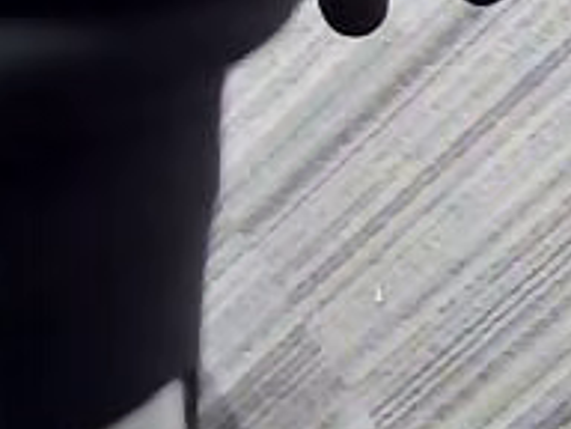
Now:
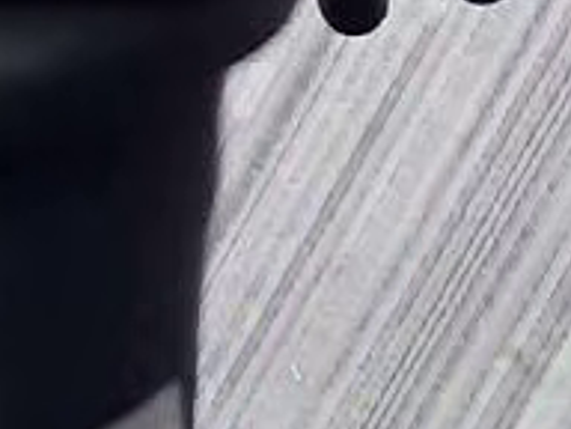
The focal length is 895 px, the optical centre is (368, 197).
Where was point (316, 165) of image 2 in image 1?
[462, 102]
